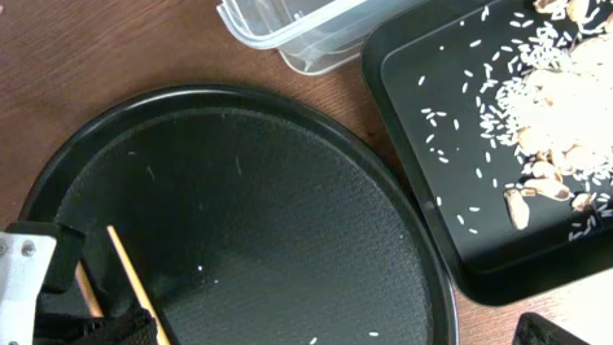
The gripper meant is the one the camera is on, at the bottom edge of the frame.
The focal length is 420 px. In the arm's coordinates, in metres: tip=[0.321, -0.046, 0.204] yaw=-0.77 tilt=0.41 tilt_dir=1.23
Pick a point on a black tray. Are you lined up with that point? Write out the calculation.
Black tray: at (262, 213)
Going straight down, the gripper lands at: (385, 211)
Error right in the image ≈ -0.091 m
Error up in the image ≈ -0.004 m
Image right, in the arm's axes = (cos(yaw), sin(yaw)) = (cos(-0.77), sin(-0.77)) = (0.718, -0.696)
Image up, in the arm's axes = (-sin(yaw), cos(yaw)) = (0.696, 0.718)
Move = error right × image right + error up × image up = -0.091 × (0.718, -0.696) + (-0.004) × (0.696, 0.718) = (-0.068, 0.060) m
New position = tip + move = (0.321, -0.046) + (-0.068, 0.060) = (0.253, 0.014) m
Length of the move = √((-0.068)² + 0.060²) = 0.091 m
Lined up (within 0.02 m)? 0.091 ≥ 0.02, so no
